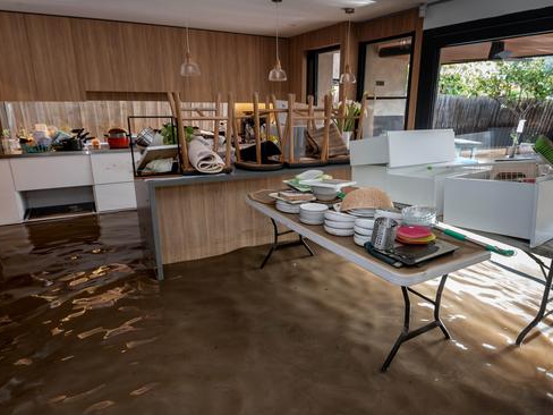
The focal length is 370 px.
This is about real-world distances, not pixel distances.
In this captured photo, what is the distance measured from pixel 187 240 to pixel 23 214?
2570mm

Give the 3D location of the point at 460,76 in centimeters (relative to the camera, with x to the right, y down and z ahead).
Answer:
(182, -129, 348)

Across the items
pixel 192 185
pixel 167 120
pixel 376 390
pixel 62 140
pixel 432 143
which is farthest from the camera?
pixel 167 120

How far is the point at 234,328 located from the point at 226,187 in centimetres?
137

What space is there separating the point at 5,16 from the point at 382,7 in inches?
169

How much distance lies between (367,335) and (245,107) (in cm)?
478

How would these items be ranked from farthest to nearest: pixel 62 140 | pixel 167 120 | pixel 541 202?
pixel 167 120 → pixel 62 140 → pixel 541 202

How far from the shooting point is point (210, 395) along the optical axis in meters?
1.83

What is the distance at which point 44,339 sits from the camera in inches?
91.8

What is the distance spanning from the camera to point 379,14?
4.05 metres

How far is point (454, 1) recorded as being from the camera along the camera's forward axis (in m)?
3.28

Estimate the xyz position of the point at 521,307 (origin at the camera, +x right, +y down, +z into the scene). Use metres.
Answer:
(1.74, 0.71, 2.47)

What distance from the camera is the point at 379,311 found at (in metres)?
2.49

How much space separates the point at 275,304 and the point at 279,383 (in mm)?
772

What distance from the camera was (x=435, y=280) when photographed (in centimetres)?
289

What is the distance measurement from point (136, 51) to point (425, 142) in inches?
170

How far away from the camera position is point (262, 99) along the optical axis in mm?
6097

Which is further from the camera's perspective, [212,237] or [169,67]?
[169,67]

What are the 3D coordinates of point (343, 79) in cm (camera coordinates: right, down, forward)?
(75, -141, 400)

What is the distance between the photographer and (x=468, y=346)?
2094 millimetres

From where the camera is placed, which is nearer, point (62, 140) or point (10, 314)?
point (10, 314)

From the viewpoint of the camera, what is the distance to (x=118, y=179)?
16.0ft

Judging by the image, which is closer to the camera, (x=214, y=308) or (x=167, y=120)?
(x=214, y=308)
